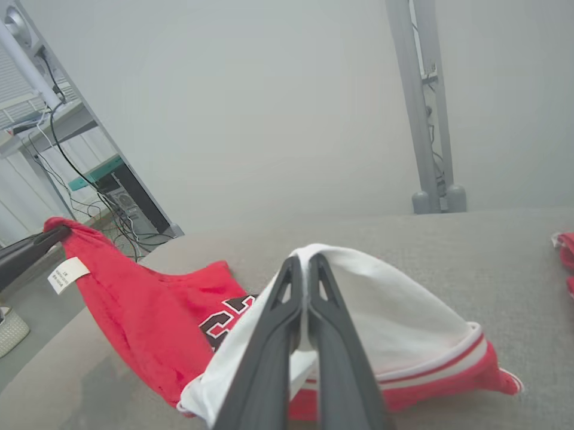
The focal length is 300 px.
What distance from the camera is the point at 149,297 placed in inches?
10.82

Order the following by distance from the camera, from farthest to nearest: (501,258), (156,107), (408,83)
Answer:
(156,107), (408,83), (501,258)

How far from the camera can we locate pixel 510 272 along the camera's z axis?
10.60 inches

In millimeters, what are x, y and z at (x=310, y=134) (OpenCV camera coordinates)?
(59, -197, 719)

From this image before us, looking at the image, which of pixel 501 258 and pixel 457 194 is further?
pixel 457 194

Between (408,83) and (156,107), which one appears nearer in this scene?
(408,83)

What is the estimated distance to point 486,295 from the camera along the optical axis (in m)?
0.26

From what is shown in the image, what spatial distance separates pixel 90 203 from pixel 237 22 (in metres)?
1.57

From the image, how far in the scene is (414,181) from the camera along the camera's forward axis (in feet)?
2.23

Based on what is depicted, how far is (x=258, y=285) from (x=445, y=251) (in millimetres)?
241

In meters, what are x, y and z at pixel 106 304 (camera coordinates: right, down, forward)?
(-0.159, 0.079, 0.265)

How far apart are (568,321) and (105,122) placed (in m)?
1.18

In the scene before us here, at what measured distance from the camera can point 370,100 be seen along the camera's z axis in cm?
62.0

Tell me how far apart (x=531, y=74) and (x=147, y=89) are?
901mm

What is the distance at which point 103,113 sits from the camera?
969mm

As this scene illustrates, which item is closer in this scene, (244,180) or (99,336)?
(99,336)

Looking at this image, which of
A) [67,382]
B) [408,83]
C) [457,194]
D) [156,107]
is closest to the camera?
[67,382]

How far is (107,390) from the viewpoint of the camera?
361 mm

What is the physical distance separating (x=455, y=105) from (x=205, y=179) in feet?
2.36

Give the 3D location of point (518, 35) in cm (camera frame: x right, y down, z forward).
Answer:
(38.5, -30.0, 45.7)

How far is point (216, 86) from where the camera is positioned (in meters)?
0.75

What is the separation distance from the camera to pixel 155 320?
0.26m
